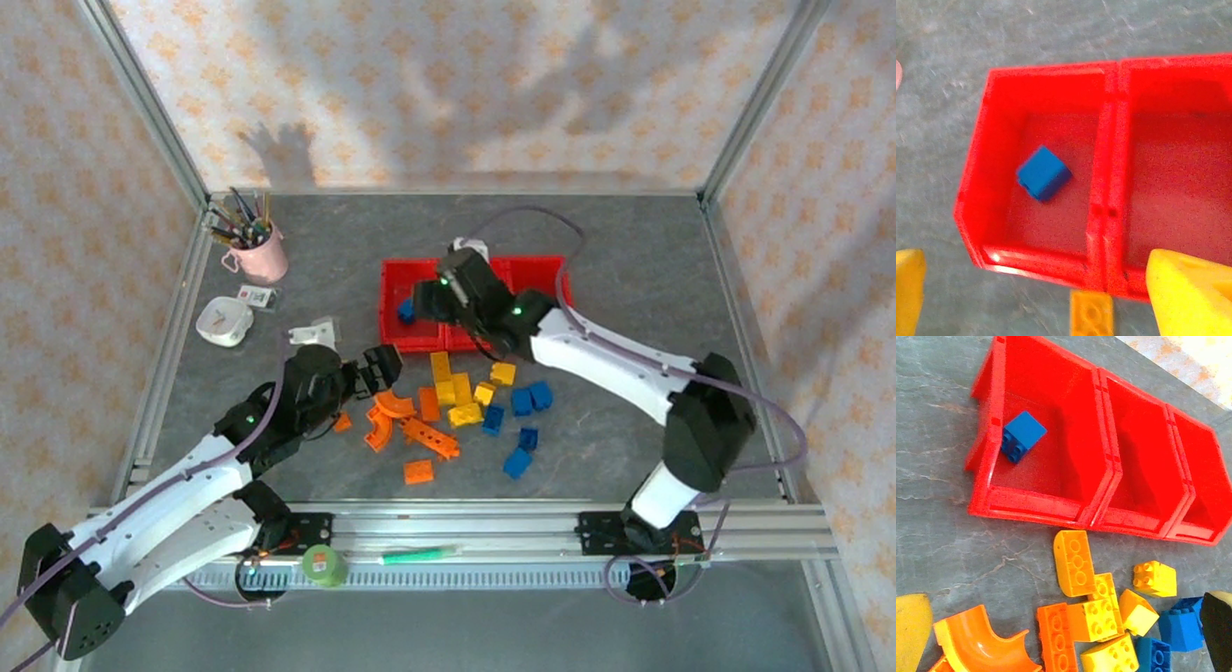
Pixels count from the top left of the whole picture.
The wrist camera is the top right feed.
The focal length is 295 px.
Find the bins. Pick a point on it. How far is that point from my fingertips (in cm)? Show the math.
Where the fingertips would meet: pixel (1037, 263), depth ~ 9.3 cm
Bins: pixel (973, 201), depth ~ 25.1 cm
Ahead = object depth - fingertip depth = 25.1 - 9.3 = 15.8 cm
Right of the fingertips ~ -5.4 cm
Down from the fingertips ~ 0.6 cm
Total distance = sqrt(ahead**2 + right**2 + down**2) = sqrt(15.8**2 + (-5.4)**2 + 0.6**2) = 16.7 cm
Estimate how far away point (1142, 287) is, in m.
0.21
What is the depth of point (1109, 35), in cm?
34.4
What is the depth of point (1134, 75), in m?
0.24
